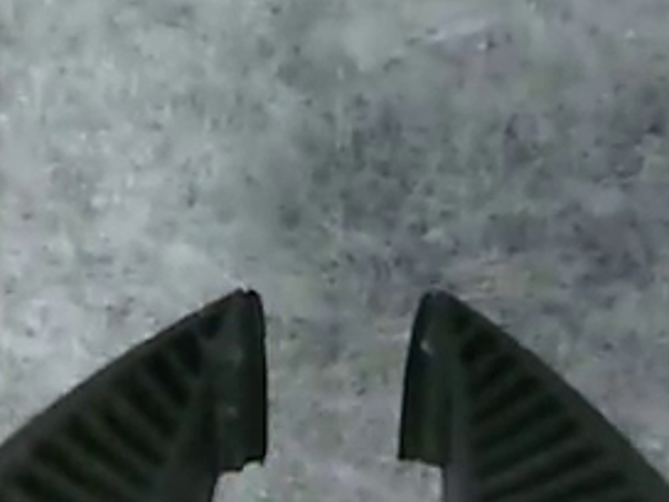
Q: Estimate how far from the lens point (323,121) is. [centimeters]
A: The depth is 13.9 cm.
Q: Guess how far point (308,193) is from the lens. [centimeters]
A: It's 14.1 cm away.
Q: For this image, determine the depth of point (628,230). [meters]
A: 0.144 m, roughly.
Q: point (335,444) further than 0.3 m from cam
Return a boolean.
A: false
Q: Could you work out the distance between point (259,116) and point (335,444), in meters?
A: Estimated: 0.043 m.
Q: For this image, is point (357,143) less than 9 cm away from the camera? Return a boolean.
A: false
